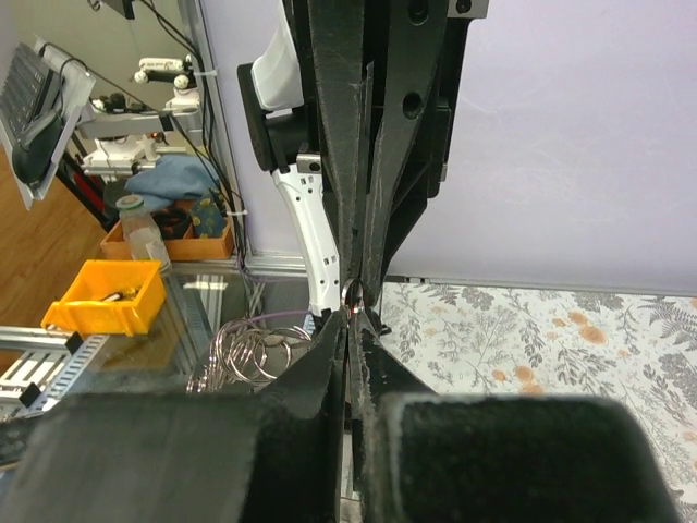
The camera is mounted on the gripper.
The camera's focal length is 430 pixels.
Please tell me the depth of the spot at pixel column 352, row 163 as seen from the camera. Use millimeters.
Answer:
168mm
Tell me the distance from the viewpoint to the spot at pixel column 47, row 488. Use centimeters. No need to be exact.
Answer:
3cm
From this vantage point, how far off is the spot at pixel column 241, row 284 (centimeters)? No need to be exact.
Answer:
85cm
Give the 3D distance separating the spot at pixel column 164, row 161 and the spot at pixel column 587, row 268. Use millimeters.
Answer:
995mm
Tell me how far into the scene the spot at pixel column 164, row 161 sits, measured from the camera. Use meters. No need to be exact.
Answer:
1.05m
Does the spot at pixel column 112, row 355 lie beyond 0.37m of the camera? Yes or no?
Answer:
yes
